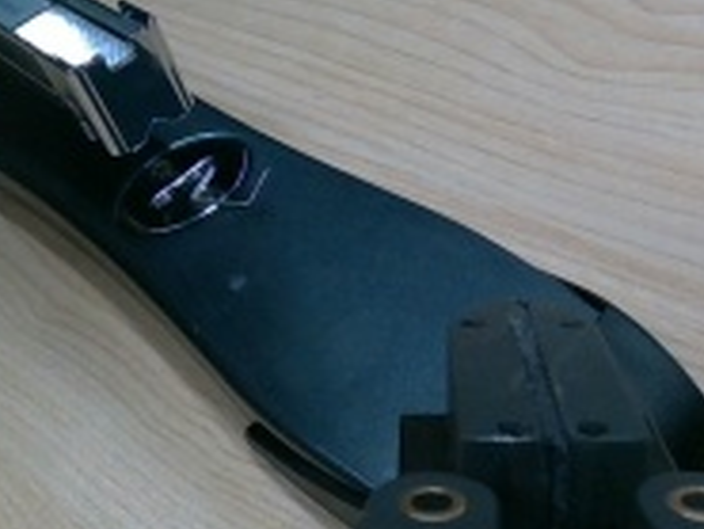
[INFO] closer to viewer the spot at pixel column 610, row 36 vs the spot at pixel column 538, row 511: The spot at pixel column 538, row 511.
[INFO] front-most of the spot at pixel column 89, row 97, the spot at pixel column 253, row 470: The spot at pixel column 253, row 470.
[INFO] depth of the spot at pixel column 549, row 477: 7.5 centimeters.
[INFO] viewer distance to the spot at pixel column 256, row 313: 14.4 centimeters.
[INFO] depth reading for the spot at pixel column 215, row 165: 16.9 centimeters.
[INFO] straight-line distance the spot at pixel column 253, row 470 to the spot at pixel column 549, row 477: 7.1 centimeters.
